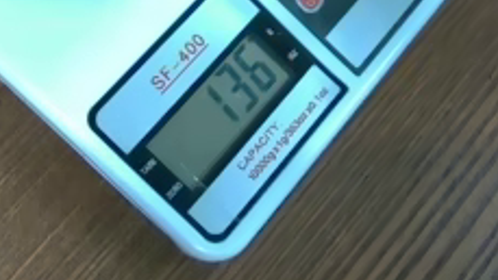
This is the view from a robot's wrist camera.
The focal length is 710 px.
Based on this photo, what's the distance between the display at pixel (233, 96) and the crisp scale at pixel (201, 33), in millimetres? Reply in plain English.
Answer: The real-world distance between the display at pixel (233, 96) and the crisp scale at pixel (201, 33) is approximately 22 millimetres.
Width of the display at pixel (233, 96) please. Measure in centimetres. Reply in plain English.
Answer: The real-world width of the display at pixel (233, 96) is close to 2.0 centimetres.
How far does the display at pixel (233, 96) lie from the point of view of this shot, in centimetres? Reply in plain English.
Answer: The estimated depth of the display at pixel (233, 96) from the camera is 22.2 centimetres.
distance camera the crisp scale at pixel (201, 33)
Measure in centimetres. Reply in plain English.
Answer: The crisp scale at pixel (201, 33) lies at roughly 22.3 centimetres from the camera.
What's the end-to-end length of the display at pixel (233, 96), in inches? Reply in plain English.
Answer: Tip to tip, the display at pixel (233, 96) measures about 2.0 inches.
